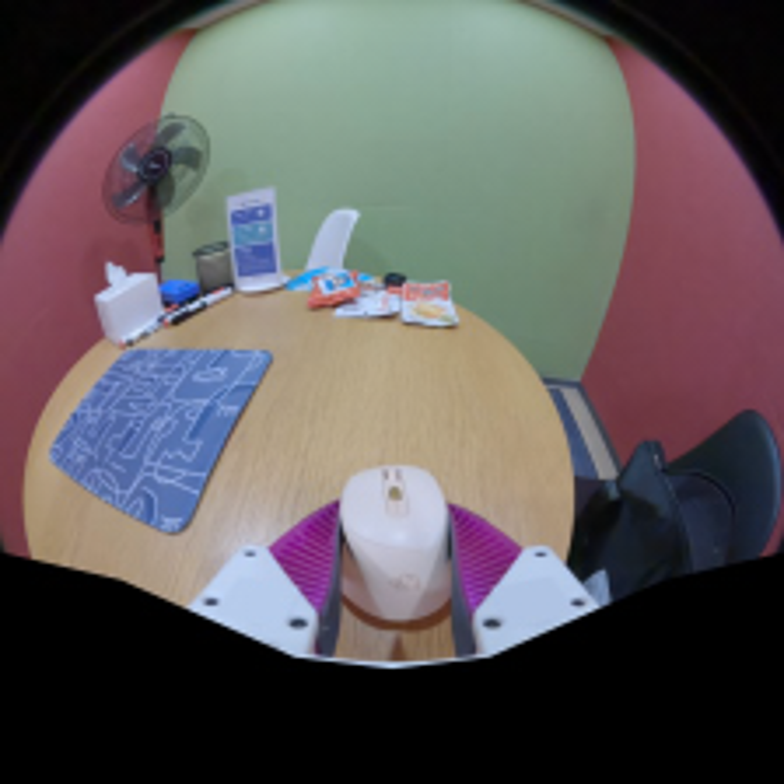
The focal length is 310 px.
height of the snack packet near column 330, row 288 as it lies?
I'd say 4cm.
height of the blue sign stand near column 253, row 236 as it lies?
I'd say 18cm.
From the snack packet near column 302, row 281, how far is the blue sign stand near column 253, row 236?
approx 14cm
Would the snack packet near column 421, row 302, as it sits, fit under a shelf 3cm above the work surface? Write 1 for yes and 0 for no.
1
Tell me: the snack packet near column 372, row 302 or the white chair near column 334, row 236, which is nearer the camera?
The snack packet is nearer the lens.
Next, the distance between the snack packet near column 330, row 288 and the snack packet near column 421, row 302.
About 15cm, straight-line.
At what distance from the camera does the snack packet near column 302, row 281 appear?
56cm or so.
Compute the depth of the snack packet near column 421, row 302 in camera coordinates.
The depth is 49cm.
